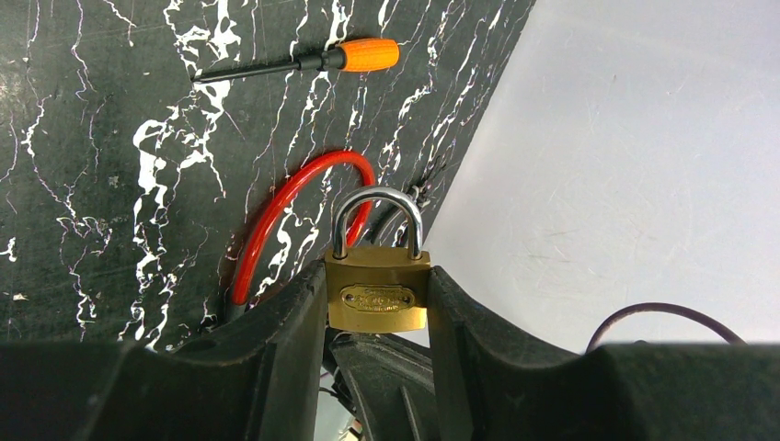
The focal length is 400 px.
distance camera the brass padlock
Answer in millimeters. 140 millimeters
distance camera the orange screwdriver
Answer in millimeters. 334 millimeters
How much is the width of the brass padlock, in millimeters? 37 millimeters
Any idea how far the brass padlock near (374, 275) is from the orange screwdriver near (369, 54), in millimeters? 252 millimeters
